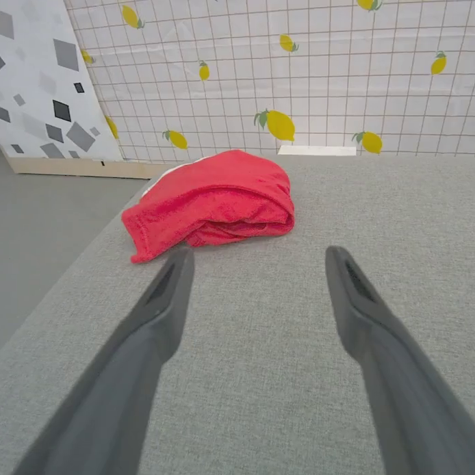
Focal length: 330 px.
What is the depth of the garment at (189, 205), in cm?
33.6
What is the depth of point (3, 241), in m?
1.047
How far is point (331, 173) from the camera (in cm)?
41.9
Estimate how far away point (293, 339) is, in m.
0.244
